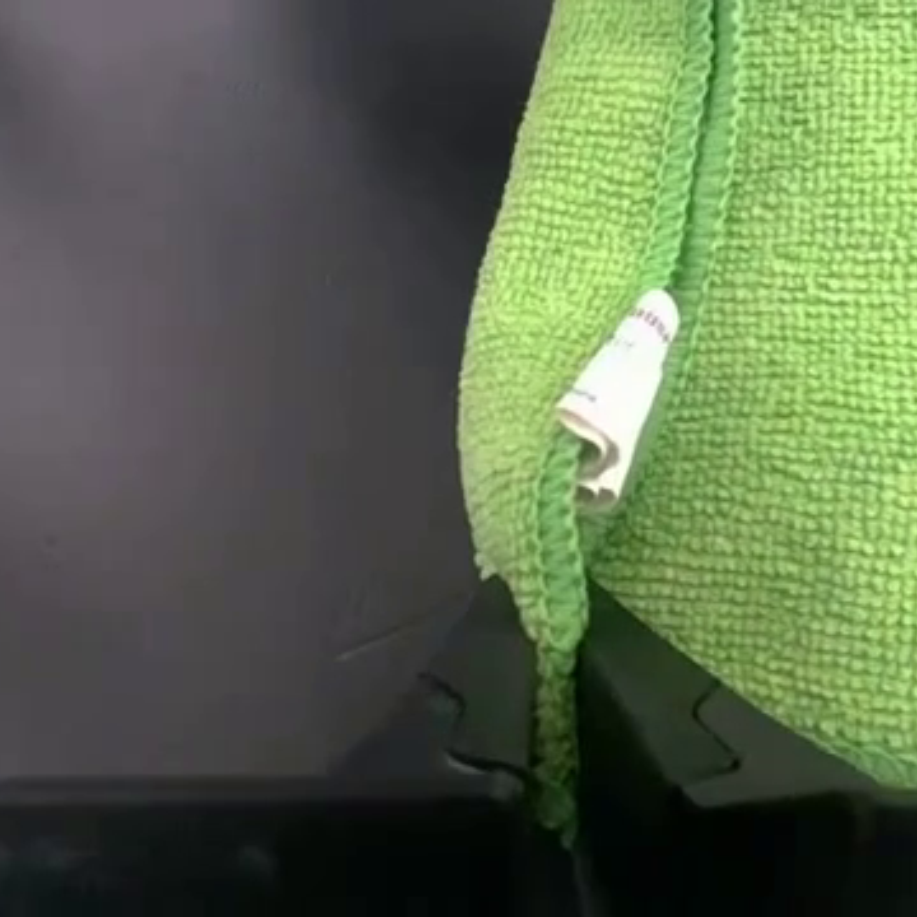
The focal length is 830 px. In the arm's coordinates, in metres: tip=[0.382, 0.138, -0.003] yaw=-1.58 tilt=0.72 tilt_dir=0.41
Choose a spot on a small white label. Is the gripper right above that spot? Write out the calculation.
Small white label: at (617, 396)
Where the gripper would land: (551, 602)
Offset right in the picture ≈ 0.013 m
Offset up in the picture ≈ 0.020 m
Picture right, in the arm's axes = (cos(yaw), sin(yaw)) = (cos(-1.58), sin(-1.58)) = (-0.009, -1.000)
Picture up, in the arm's axes = (-sin(yaw), cos(yaw)) = (1.000, -0.009)
Move = offset right × picture right + offset up × picture up = 0.013 × (-0.009, -1.000) + 0.020 × (1.000, -0.009) = (0.020, -0.013) m
Target = tip + move = (0.382, 0.138) + (0.020, -0.013) = (0.402, 0.125) m
Length of the move = √(0.020² + (-0.013)²) = 0.024 m
Lined up (within 0.02 m)? 0.024 ≥ 0.02, so no
